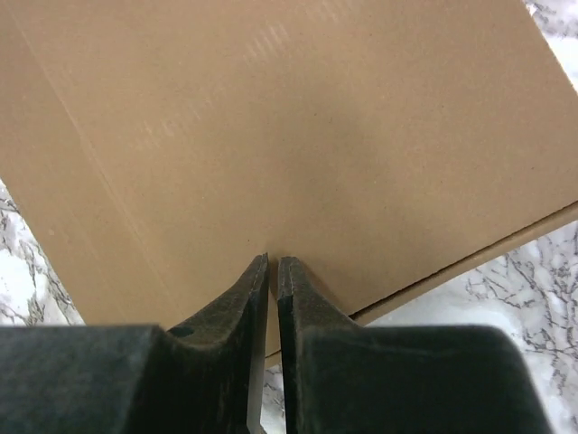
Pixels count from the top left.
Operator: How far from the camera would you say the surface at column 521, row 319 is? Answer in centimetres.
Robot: about 19.6 cm
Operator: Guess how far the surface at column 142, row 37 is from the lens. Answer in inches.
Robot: about 6.2 in
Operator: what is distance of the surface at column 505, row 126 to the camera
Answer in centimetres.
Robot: about 13.7 cm
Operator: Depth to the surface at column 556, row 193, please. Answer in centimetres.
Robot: about 13.5 cm
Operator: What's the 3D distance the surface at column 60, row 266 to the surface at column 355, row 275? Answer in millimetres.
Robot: about 143 mm
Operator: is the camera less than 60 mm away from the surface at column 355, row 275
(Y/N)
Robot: N
